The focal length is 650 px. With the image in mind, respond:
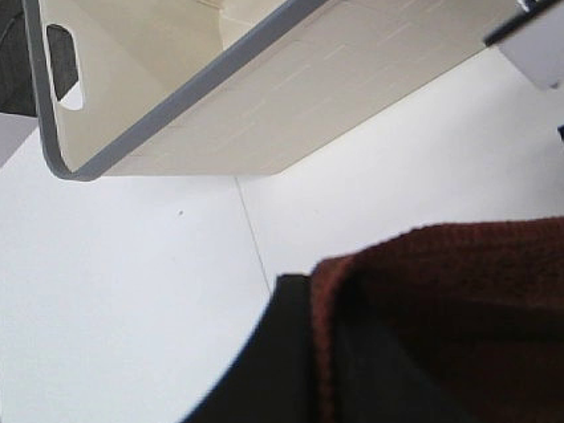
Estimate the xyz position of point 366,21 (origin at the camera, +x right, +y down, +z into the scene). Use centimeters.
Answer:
(5.1, -11.4, 38.4)

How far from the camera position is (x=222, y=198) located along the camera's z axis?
68.9 centimetres

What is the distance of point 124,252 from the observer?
812 mm

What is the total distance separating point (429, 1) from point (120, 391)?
23.81 inches

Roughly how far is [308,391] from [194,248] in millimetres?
638

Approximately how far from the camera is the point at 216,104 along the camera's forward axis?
0.435m

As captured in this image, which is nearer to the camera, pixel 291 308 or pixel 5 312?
pixel 291 308

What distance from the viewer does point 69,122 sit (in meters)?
0.540

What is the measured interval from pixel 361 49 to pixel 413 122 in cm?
12.5

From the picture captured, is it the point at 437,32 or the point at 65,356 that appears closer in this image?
the point at 437,32

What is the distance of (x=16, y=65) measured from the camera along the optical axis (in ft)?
9.068

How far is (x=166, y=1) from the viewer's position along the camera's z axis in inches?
25.84

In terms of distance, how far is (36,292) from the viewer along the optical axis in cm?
95.9

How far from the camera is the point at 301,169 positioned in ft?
2.009

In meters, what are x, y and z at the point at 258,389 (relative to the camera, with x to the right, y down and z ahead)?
(-0.003, 0.021, 0.082)

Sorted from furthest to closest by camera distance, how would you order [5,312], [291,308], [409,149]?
1. [5,312]
2. [409,149]
3. [291,308]

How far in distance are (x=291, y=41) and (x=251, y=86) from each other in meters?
0.055

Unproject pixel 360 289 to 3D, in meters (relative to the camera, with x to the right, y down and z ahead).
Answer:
(0.013, 0.013, 0.110)

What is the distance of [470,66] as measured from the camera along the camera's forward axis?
49.2 cm

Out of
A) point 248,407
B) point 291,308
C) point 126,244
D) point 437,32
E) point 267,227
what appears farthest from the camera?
point 126,244

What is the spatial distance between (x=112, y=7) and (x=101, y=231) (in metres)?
0.325

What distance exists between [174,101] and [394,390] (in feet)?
1.152

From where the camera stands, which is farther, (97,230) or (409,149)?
(97,230)
